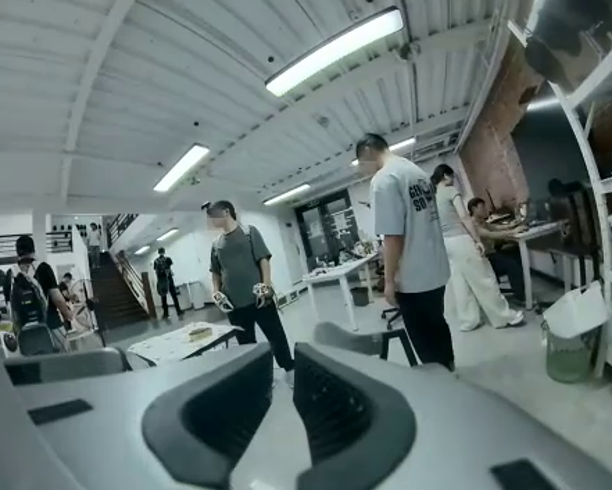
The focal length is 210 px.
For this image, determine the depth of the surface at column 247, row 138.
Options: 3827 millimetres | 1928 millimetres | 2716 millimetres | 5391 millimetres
2716 millimetres
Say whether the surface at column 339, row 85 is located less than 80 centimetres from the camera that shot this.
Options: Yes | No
No
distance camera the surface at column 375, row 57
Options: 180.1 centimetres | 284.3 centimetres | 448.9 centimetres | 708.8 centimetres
180.1 centimetres
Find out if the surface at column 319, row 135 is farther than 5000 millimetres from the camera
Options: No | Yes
No
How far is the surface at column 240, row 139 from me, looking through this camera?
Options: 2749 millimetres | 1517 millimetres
2749 millimetres
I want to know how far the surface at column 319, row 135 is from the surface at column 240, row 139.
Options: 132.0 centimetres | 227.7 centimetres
132.0 centimetres
